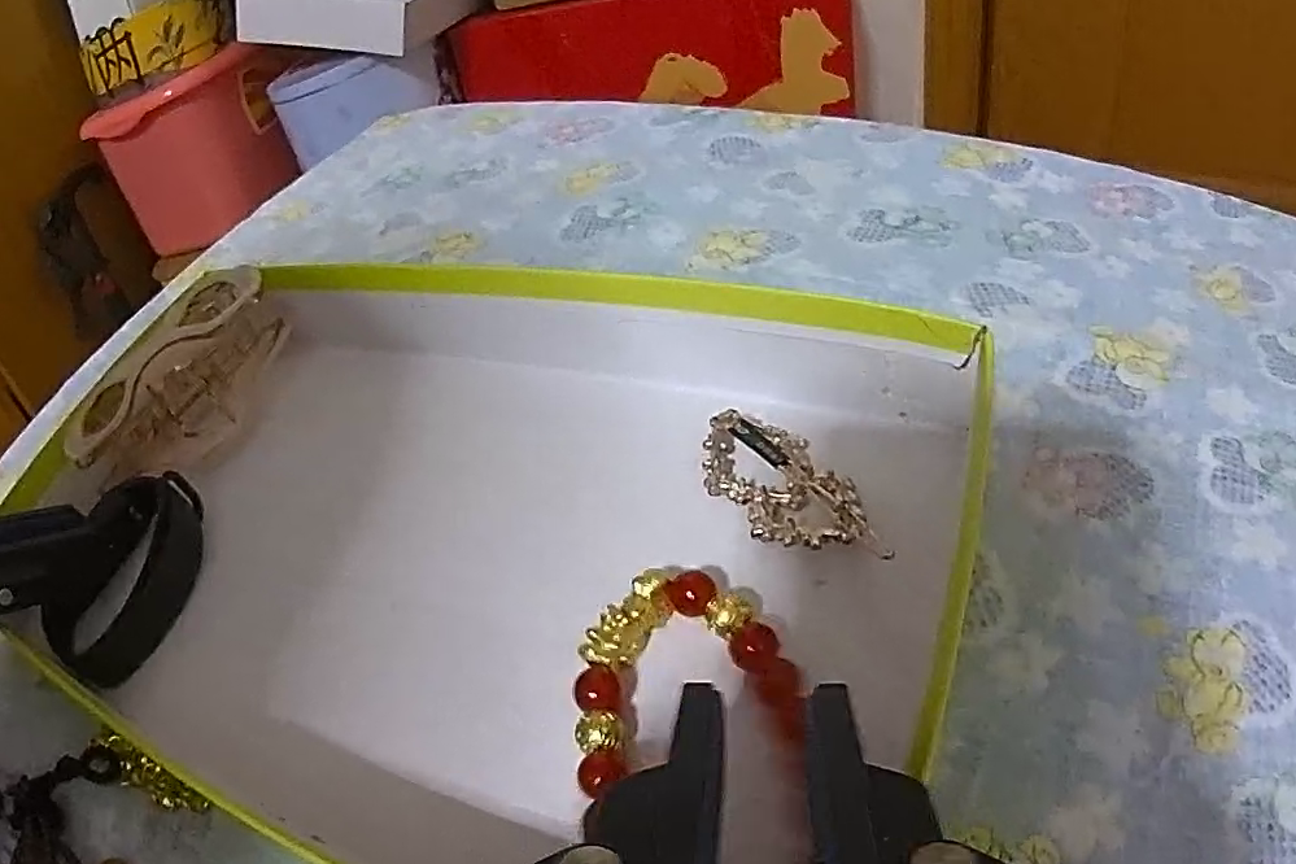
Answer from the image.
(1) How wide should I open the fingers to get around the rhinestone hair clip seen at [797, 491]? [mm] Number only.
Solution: 22
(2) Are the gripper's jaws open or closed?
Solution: Open
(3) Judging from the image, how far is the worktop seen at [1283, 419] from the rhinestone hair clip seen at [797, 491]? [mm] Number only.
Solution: 143
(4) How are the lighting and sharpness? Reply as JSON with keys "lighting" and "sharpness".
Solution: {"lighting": "moderate indoor light with soft shadows", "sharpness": "slightly soft"}
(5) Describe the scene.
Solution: A shallow white box or lid with lime-green edges sits on a table covered with a pale blue patterned cloth. Inside it are a red and gold beaded bracelet, a beaded hair clip, a translucent claw clip and a black band-like item, with dark gripper jaws reaching in from the bottom. Behind the table are a pink bucket, a pale blue container, a red box and brown wooden surfaces.
